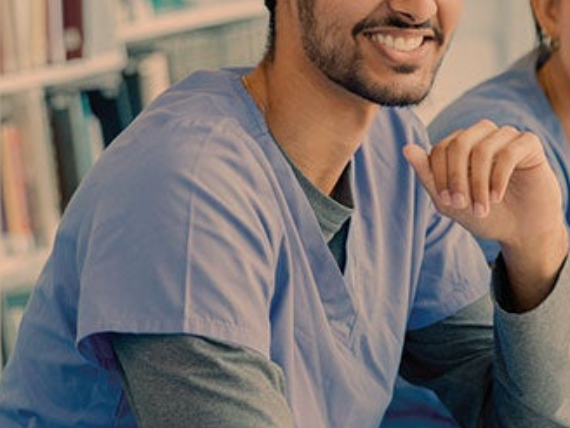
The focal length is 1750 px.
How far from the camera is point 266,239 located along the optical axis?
1477 millimetres

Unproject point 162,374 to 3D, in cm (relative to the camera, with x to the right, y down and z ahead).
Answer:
(-10, 13, 137)

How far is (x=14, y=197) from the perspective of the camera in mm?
3477

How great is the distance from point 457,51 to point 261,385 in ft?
13.1

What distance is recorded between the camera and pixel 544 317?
1.67m

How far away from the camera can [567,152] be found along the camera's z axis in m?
2.20

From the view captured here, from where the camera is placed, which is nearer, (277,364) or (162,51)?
(277,364)

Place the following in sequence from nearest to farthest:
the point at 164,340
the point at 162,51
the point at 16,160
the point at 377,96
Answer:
the point at 164,340 → the point at 377,96 → the point at 16,160 → the point at 162,51

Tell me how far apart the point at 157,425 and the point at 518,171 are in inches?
18.2

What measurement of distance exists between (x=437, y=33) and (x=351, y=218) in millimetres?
192

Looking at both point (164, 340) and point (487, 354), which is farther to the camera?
point (487, 354)

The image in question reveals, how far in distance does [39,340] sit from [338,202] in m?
0.32

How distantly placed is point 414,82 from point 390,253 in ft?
0.62

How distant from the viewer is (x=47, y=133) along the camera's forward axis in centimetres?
358

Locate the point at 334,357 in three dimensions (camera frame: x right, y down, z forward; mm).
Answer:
(45, 130, 1586)

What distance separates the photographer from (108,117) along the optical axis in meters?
3.82

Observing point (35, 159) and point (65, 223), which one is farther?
point (35, 159)

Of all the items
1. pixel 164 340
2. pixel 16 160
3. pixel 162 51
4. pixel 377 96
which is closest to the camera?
pixel 164 340

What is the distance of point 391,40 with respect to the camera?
1.60m

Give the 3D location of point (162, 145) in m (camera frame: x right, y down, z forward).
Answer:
(-0.10, -0.06, 1.46)

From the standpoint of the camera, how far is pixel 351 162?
169 centimetres

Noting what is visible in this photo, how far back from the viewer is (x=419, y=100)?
1637mm

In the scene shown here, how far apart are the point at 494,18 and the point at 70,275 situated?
4.08 metres
